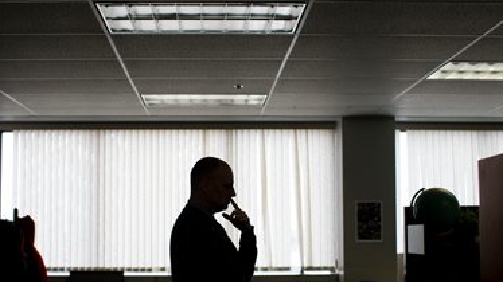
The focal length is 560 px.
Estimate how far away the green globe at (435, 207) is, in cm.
324.6
